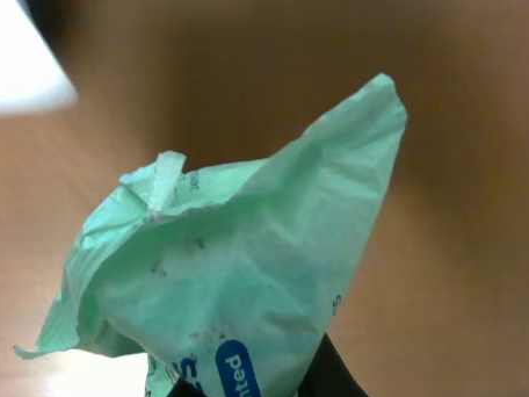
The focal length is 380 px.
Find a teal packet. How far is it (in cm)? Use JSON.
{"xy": [214, 257], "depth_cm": 7.4}
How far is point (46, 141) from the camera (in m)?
0.145
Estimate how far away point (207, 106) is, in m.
0.154
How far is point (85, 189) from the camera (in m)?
0.150
